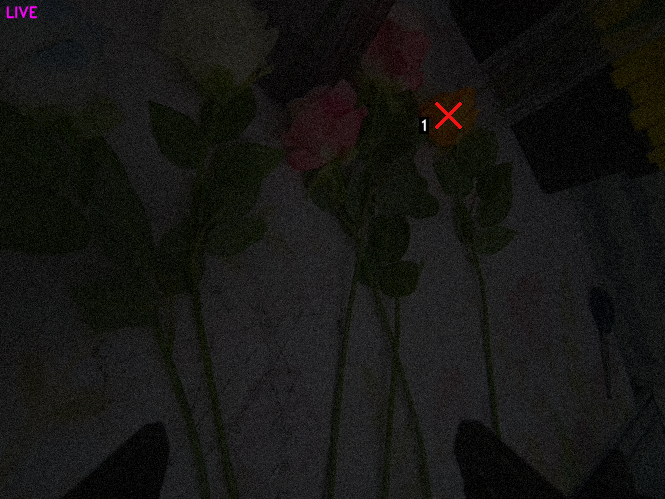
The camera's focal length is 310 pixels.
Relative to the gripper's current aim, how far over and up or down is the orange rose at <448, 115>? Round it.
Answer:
It needs 6 in to the right and 3 in up.
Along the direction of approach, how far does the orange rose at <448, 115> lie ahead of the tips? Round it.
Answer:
13 in along the approach axis.
